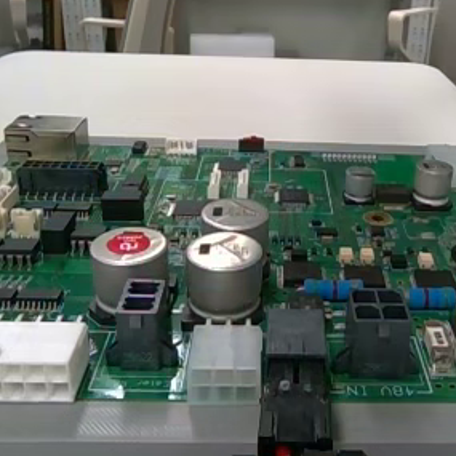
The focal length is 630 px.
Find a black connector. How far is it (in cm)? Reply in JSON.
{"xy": [296, 336], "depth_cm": 12.6}
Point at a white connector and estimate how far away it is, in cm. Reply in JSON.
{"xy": [224, 365], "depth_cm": 12.1}
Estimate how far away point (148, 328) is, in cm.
12.8
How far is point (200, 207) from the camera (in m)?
0.202
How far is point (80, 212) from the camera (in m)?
0.194
